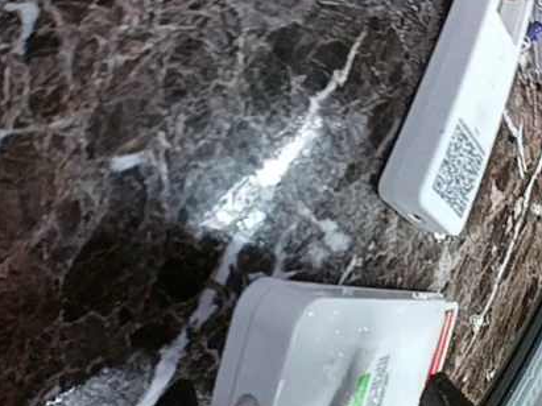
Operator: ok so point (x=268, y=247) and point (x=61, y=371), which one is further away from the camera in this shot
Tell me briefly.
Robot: Point (x=268, y=247), by depth.
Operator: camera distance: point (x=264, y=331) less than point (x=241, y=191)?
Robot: Yes
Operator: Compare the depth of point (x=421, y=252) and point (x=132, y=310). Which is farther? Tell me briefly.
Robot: Point (x=421, y=252), I'd say.
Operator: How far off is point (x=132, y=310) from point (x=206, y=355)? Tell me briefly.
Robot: About 2.8 centimeters, straight-line.
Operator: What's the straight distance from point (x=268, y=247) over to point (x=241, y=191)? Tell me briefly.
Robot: Estimated: 1.9 centimeters.
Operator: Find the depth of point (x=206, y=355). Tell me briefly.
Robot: Depth: 12.6 centimeters.
